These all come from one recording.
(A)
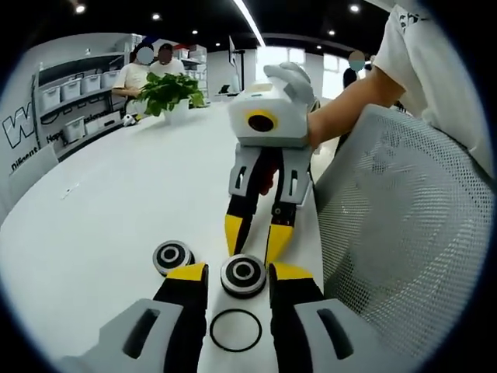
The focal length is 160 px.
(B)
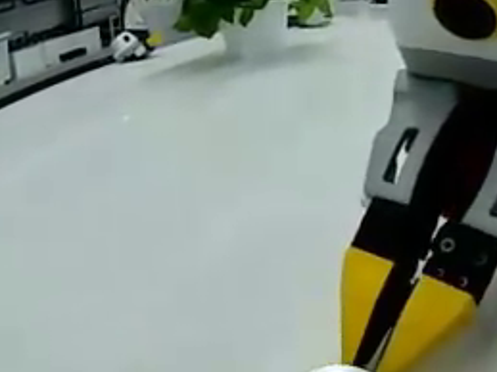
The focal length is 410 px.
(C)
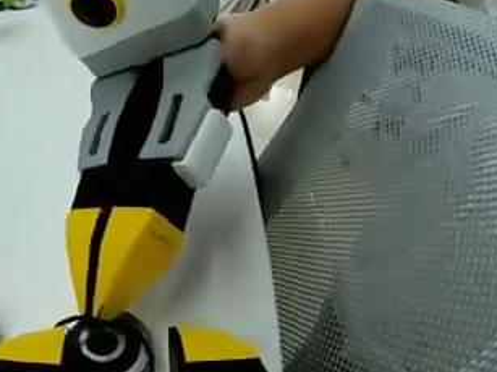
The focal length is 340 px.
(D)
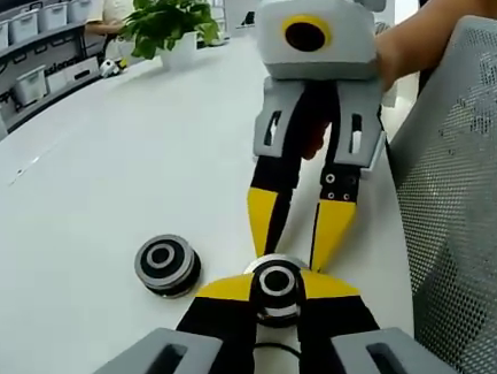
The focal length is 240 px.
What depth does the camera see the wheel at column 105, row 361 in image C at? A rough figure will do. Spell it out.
Twelve centimetres

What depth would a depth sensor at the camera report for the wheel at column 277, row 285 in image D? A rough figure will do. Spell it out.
Thirteen centimetres

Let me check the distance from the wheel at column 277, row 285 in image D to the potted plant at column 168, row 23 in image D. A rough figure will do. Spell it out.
Eighty-two centimetres

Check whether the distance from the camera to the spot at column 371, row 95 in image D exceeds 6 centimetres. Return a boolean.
True

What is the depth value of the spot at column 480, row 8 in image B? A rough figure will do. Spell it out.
Eleven centimetres

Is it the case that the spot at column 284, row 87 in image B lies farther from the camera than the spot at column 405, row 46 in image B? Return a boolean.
True

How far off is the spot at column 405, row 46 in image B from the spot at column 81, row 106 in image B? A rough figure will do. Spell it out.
Sixty-nine centimetres

